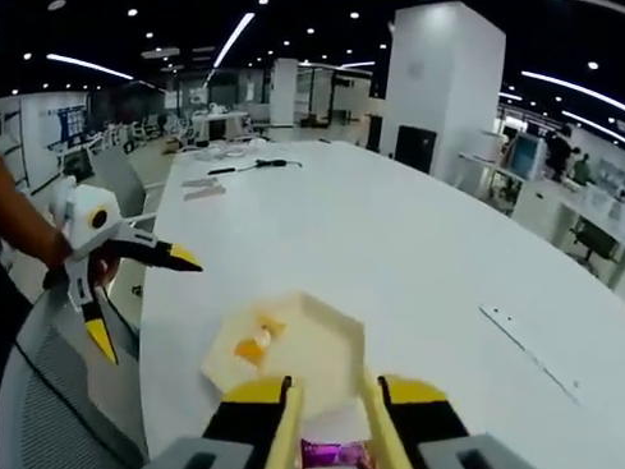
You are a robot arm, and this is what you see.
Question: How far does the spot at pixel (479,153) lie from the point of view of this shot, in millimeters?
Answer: 2233 millimeters

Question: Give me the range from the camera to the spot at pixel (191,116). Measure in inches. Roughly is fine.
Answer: 214 inches

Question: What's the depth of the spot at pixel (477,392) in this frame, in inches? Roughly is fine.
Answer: 11 inches

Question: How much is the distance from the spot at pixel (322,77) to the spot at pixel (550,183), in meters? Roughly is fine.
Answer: 5.75 meters

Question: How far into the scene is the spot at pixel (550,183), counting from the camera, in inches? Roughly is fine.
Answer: 72 inches

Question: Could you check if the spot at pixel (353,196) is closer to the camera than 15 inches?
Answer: nope

